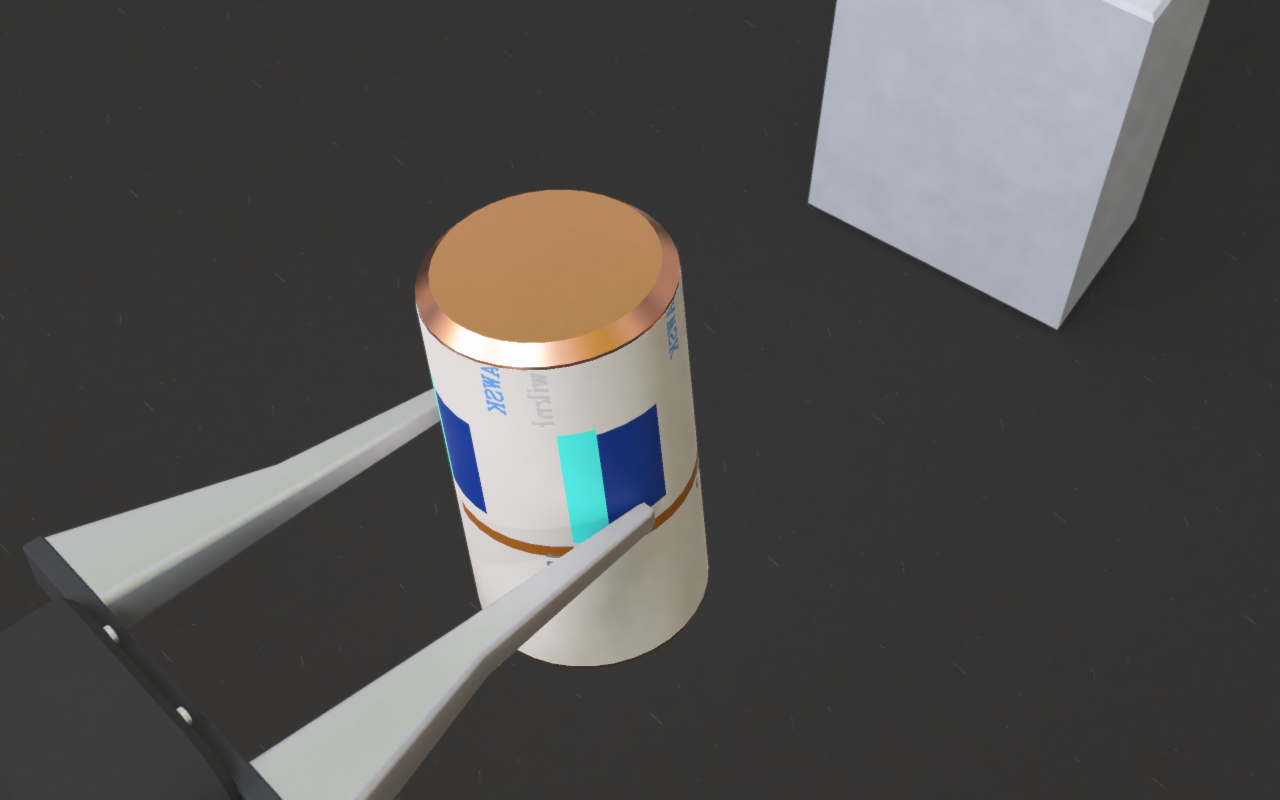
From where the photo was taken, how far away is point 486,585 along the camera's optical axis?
558 mm

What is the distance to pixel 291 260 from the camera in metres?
1.689

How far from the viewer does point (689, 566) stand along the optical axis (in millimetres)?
557

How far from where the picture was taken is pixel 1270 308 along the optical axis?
66.48 inches

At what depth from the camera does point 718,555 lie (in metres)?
1.533

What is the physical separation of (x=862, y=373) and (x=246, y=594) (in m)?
0.514

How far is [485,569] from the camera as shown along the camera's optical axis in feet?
1.811

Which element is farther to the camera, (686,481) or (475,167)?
(475,167)

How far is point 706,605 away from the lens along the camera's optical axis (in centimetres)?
150.8

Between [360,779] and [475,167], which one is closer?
[360,779]

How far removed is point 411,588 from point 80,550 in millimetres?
994

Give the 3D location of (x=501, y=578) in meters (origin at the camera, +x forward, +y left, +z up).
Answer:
(0.547, 0.037, -0.048)

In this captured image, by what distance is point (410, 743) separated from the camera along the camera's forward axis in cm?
47.1

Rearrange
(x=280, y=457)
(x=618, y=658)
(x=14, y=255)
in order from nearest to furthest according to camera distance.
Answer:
1. (x=618, y=658)
2. (x=280, y=457)
3. (x=14, y=255)

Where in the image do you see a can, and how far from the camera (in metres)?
(569, 411), 0.493 metres

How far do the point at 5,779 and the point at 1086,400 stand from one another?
127.4cm

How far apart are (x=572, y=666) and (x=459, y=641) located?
7.5 cm

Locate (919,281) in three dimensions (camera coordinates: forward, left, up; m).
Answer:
(1.695, -0.232, 0.098)
